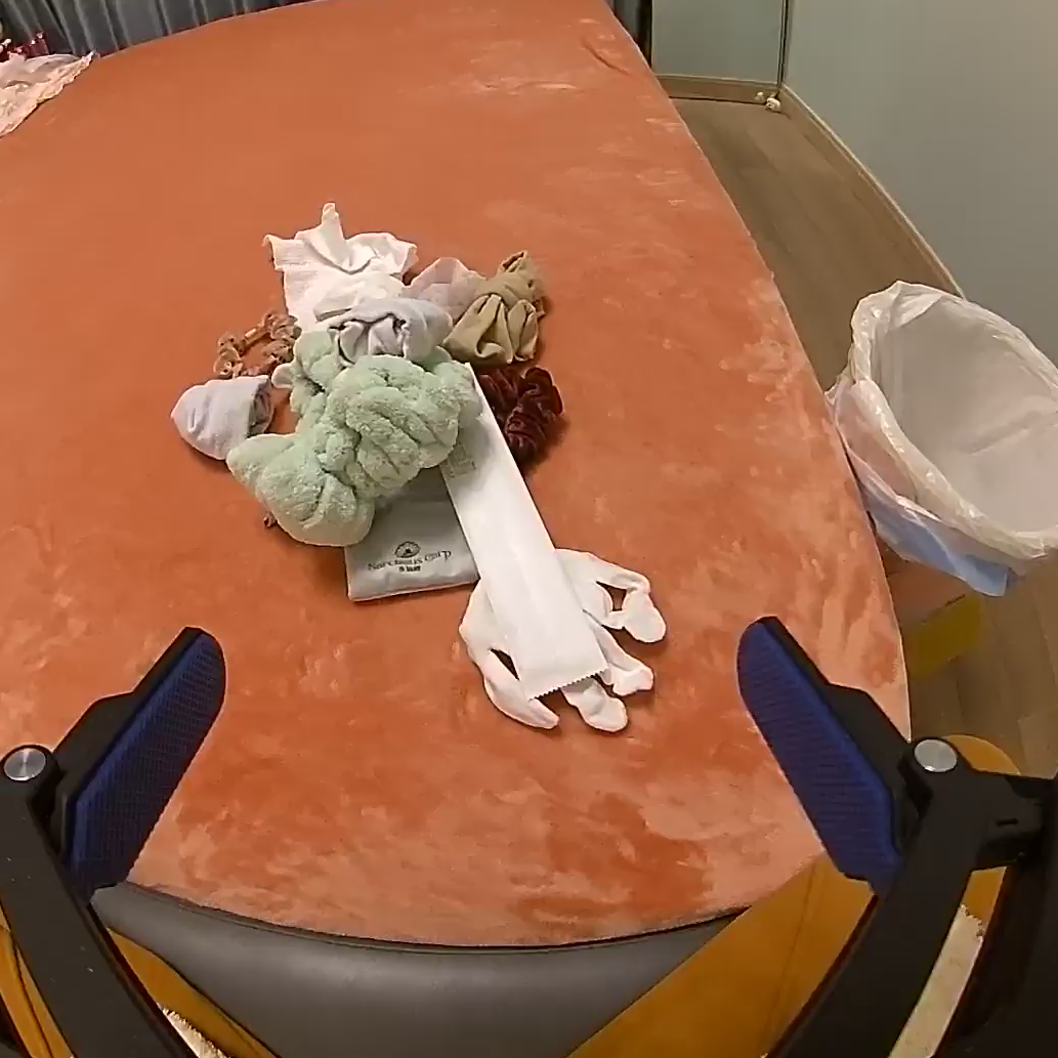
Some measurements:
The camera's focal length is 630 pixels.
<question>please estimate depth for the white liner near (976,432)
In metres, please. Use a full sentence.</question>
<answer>The white liner near (976,432) appears at a camera distance of 0.48 metres.</answer>
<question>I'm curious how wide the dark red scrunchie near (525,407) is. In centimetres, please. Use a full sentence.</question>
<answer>The width of the dark red scrunchie near (525,407) is 4 centimetres.</answer>
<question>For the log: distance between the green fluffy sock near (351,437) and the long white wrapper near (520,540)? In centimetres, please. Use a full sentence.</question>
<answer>The green fluffy sock near (351,437) and the long white wrapper near (520,540) are 11 centimetres apart.</answer>
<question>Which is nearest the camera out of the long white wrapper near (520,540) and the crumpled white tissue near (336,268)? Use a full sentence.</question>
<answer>Comparing the long white wrapper near (520,540) and the crumpled white tissue near (336,268), the smaller distance from the camera belongs to the long white wrapper.</answer>
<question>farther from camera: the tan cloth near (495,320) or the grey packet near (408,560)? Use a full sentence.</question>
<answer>Of the tan cloth near (495,320) and the grey packet near (408,560), the more distant from the viewpoint is the tan cloth.</answer>
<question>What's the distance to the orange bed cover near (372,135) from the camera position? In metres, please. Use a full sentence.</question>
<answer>The orange bed cover near (372,135) appears at a camera distance of 0.72 metres.</answer>
